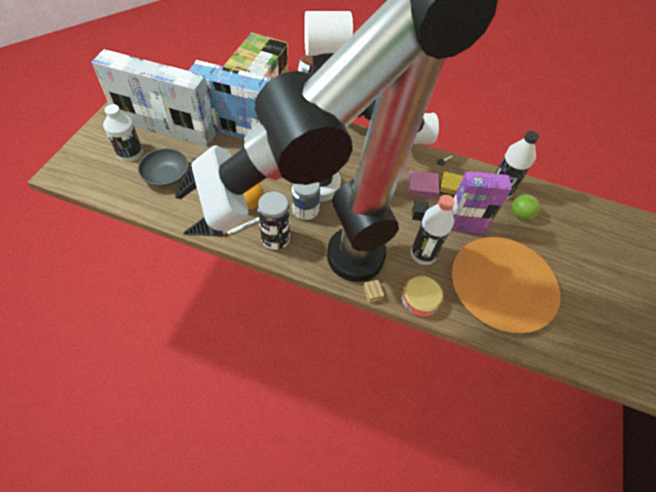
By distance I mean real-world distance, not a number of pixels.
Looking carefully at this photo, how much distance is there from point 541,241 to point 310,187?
580 mm

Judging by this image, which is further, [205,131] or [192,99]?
[205,131]

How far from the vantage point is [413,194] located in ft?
3.809

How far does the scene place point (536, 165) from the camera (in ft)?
8.219

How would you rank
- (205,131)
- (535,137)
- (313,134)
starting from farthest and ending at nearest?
1. (205,131)
2. (535,137)
3. (313,134)

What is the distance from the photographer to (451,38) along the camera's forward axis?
550 mm

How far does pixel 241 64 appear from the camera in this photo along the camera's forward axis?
226.7 cm

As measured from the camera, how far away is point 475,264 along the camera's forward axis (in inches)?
41.73

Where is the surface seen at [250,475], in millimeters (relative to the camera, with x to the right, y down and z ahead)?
(-272, 801, 1607)

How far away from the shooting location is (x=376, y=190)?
0.801 meters

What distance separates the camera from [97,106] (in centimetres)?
254.6

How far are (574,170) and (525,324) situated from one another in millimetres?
1878

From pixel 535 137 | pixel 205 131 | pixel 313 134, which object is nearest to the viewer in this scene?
pixel 313 134

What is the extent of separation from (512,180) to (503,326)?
369 mm

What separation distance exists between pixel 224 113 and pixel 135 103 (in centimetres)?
22.4

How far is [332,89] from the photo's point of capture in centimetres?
55.6

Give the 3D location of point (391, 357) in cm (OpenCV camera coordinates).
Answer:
(25.8, 45.3, 186.8)

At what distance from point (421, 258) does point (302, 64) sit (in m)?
0.597

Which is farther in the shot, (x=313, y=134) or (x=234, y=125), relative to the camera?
(x=234, y=125)

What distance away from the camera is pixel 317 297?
6.538 feet

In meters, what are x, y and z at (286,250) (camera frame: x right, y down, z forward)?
(-0.095, 0.009, 1.056)

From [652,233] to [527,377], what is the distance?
90.5 centimetres

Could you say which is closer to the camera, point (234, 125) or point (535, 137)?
point (535, 137)
